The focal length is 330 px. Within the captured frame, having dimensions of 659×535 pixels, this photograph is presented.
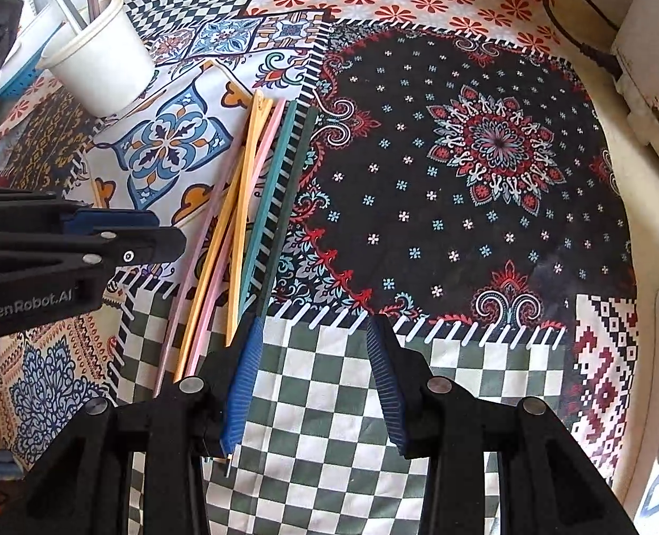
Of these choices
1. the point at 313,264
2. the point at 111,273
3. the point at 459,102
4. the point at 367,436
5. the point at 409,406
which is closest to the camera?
the point at 409,406

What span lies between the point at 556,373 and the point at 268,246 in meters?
0.185

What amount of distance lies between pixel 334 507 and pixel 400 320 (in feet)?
0.359

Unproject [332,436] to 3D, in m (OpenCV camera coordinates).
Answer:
(0.002, 0.087, 0.151)

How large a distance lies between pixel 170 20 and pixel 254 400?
40.8 cm

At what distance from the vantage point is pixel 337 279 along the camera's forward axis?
0.174m

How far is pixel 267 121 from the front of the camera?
8.14 inches

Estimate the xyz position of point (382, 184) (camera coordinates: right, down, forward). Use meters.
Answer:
(0.032, -0.049, 0.188)

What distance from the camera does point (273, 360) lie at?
0.165 meters

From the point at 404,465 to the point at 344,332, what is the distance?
8.0 cm

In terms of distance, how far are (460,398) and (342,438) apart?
9.7 centimetres

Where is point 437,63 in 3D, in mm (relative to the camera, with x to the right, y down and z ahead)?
(90, -161, 214)

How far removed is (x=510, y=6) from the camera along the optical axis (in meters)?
0.236

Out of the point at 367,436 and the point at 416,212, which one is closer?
the point at 367,436

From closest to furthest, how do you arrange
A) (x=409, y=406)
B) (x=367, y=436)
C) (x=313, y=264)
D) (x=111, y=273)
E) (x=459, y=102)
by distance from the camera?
1. (x=409, y=406)
2. (x=111, y=273)
3. (x=367, y=436)
4. (x=313, y=264)
5. (x=459, y=102)

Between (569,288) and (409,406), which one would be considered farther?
(569,288)

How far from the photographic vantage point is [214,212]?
19.0 cm

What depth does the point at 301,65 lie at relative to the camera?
0.222 m

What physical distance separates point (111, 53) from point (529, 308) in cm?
35.4

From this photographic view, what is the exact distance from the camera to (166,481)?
4.6cm

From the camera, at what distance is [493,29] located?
0.740 feet

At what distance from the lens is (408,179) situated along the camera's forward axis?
0.187m

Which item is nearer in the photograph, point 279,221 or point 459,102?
point 279,221
